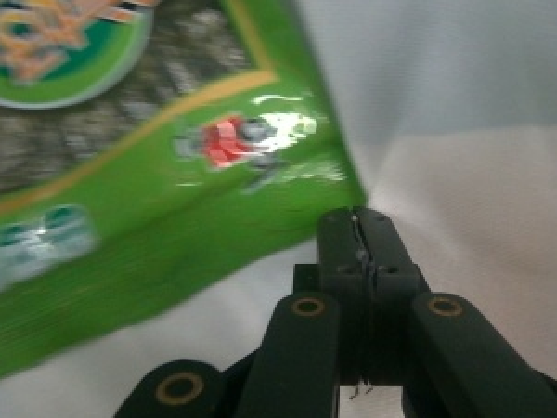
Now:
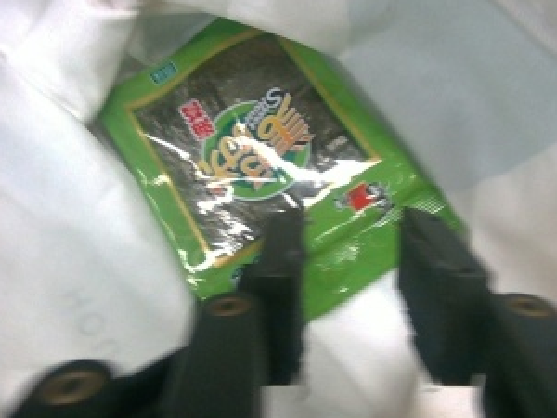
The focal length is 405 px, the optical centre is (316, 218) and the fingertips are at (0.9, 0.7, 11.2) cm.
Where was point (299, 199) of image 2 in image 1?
[108, 124]
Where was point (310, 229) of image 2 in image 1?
[127, 186]
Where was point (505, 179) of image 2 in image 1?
[448, 145]
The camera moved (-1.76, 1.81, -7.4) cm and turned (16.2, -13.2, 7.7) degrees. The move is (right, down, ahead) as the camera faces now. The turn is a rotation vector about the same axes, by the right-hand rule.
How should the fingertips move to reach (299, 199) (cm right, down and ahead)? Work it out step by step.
In image 1: (108, 124)
Lens distortion: small
With the camera's turn undone = (108, 124) rotated by (-16.2, 13.2, -7.7) degrees = (215, 263)
Parallax in x = 215 − 299 = -84 px
Pixels from centre = 215 − 316 = -101 px
Depth = (focal length × move right − pixels from centre × move ahead) ÷ parallax = (405 × (-1.76) − (-101) × (-7.4)) ÷ (-84) = (-712.8 − 747.4) ÷ (-84) = -1460.2 ÷ (-84) = 17.4 cm
Right of the camera = (x − centre x) × depth ÷ focal length = (299 − 316) × 17.4 ÷ 405 = -0.7 cm
Down from the camera = (y − centre y) × depth ÷ focal length = (199 − 218) × 17.4 ÷ 405 = -0.8 cm
From the fingertips = (right, down, depth) − fingertips = (-0.7, -0.8, 17.4) − (0.9, 0.7, 11.2) = (-1.6, -1.5, 6.2) cm
Between the fingers? no
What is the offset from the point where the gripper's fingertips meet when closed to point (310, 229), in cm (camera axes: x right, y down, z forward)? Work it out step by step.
In image 1: (127, 186)
Lens distortion: small
With the camera's turn undone = (127, 186) rotated by (-16.2, 13.2, -7.7) degrees = (233, 318)
Parallax in y = 318 − 229 = 89 px
Pixels from centre = 318 − 218 = 100 px
Depth = (focal length × move down − pixels from centre × move ahead) ÷ parallax = (405 × 1.81 − 100 × (-7.4)) ÷ 89 = (733.05 − (-740)) ÷ 89 = 1473.05 ÷ 89 = 16.6 cm
Right of the camera = (x − centre x) × depth ÷ focal length = (310 − 316) × 16.6 ÷ 405 = -0.2 cm
Down from the camera = (y − centre y) × depth ÷ focal length = (229 − 218) × 16.6 ÷ 405 = 0.5 cm
From the fingertips = (right, down, depth) − fingertips = (-0.2, 0.5, 16.6) − (0.9, 0.7, 11.2) = (-1.1, -0.2, 5.4) cm
Between the fingers? no
